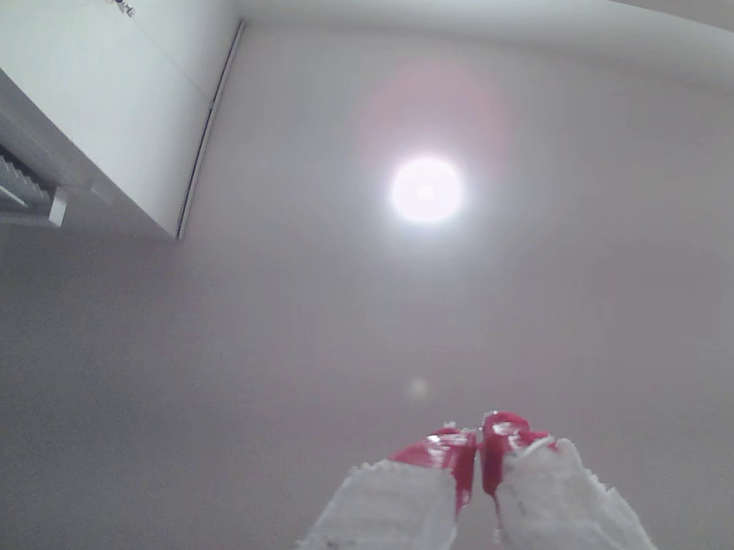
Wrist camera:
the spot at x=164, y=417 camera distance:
92 centimeters
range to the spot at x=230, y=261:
96 centimeters
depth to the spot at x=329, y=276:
94 centimeters
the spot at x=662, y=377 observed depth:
86 centimeters
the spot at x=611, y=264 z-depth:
90 centimeters
